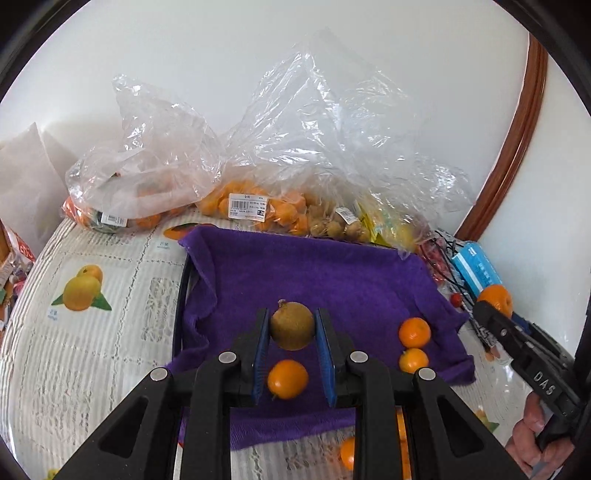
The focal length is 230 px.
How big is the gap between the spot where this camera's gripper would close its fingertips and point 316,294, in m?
0.14

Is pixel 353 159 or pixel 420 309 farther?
pixel 420 309

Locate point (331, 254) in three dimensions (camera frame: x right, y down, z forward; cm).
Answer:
(5.4, -0.2, 30.4)

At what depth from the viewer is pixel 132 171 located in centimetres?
18.0

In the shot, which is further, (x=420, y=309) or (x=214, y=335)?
(x=420, y=309)

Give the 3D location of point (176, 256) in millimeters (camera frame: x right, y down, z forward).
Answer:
(-137, 0, 247)

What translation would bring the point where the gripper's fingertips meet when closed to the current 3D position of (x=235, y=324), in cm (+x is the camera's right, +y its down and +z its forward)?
(-5.4, 3.1, 7.8)

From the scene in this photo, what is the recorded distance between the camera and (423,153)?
0.40 m

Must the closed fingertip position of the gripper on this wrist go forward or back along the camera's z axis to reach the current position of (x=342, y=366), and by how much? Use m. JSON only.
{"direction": "back", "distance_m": 0.058}

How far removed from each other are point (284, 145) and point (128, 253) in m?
0.22

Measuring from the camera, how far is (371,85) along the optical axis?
0.23m

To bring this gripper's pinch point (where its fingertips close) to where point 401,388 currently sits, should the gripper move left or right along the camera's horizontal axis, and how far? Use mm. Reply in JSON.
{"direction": "right", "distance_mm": 39}

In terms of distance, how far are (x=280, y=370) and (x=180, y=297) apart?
10.4 centimetres

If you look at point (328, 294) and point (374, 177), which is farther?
point (328, 294)

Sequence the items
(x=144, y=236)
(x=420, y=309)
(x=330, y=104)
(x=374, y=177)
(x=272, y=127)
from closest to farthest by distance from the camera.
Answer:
(x=330, y=104) < (x=374, y=177) < (x=272, y=127) < (x=144, y=236) < (x=420, y=309)

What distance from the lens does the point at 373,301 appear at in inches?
11.18

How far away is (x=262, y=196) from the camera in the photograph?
1.009 ft

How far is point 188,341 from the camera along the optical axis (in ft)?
0.55

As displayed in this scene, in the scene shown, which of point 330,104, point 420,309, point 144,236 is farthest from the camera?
point 420,309

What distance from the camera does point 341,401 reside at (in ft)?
0.21

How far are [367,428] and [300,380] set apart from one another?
0.13 meters

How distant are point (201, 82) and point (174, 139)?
0.650 feet

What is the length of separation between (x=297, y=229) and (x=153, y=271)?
0.681 ft

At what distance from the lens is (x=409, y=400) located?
6.1cm

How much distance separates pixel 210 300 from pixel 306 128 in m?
0.18

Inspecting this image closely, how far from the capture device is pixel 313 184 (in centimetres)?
30.0

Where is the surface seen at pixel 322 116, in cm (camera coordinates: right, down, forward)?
(2.2, -10.1, 14.1)
